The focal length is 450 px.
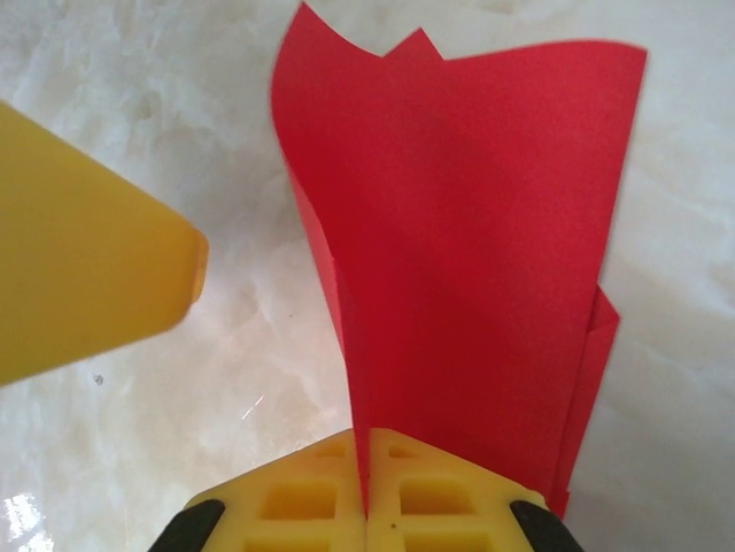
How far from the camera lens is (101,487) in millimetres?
147

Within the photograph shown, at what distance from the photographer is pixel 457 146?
113mm

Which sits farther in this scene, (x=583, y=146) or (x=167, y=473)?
(x=167, y=473)

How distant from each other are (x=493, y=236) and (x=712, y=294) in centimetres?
4.3

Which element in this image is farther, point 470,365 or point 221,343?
point 221,343

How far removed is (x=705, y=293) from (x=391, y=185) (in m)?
0.07

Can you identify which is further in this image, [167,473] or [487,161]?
[167,473]

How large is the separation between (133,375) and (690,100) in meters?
0.17

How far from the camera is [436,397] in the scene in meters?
0.10

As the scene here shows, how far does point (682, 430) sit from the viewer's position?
8.2 cm

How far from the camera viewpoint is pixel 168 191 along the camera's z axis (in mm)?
164

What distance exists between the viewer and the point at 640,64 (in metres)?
0.10

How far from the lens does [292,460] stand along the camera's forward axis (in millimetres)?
76

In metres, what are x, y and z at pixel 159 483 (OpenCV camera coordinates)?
(-0.064, 0.062, 0.137)

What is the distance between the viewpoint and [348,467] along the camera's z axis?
0.243 feet

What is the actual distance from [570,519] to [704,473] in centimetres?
2.5

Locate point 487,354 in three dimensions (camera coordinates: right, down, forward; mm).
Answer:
(26, 16, 99)
